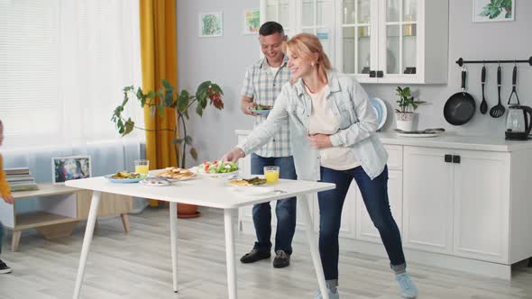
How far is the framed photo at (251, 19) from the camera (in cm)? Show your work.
Edges: (252, 9), (252, 33)
Actual size: about 20.1 cm
Apparent size = 33 - 9 = 24 px
Focal length: about 750 px
Distance = focal length * actual size / apparent size = 750 * 20.1 / 24 = 628.1 cm
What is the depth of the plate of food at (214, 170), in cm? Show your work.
Edges: (190, 168), (238, 171)
Actual size: about 22.8 cm
Apparent size = sqrt((238 - 190)^2 + (171 - 168)^2) = 48 px
Distance = focal length * actual size / apparent size = 750 * 22.8 / 48 = 356.2 cm
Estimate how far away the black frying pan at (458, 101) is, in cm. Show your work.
Edges: (466, 72), (444, 117)
Actual size: about 33.0 cm
Apparent size = sqrt((466 - 444)^2 + (117 - 72)^2) = 50 px
Distance = focal length * actual size / apparent size = 750 * 33.0 / 50 = 495.0 cm
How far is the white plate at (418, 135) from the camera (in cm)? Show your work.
Edges: (397, 135), (439, 135)
Actual size: about 26.0 cm
Apparent size = 439 - 397 = 42 px
Distance = focal length * actual size / apparent size = 750 * 26.0 / 42 = 464.3 cm
